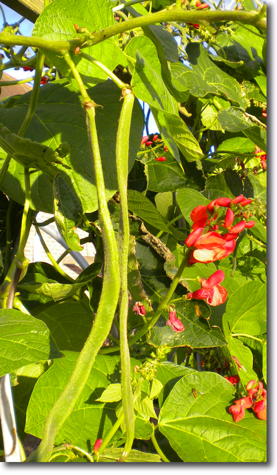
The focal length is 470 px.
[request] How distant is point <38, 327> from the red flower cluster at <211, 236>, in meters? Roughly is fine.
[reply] 0.14 meters.
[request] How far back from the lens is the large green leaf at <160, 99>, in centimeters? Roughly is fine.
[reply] 32 centimeters.
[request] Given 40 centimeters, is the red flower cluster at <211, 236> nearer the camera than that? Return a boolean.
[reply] True
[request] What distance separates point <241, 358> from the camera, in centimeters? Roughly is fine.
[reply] 47 centimeters.
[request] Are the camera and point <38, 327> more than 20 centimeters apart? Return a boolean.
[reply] True
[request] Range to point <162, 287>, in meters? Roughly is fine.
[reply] 0.43 meters.
